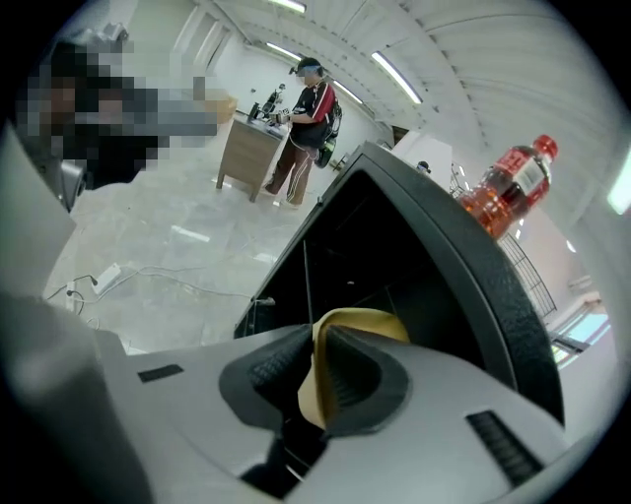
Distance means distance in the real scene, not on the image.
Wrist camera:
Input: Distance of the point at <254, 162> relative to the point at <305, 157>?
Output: 51.8 centimetres
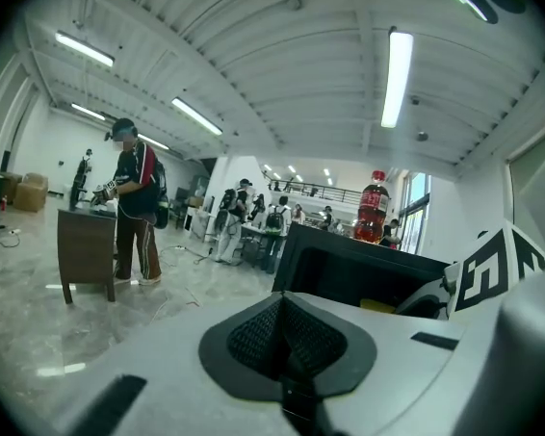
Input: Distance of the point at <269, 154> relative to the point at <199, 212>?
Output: 225.2 centimetres
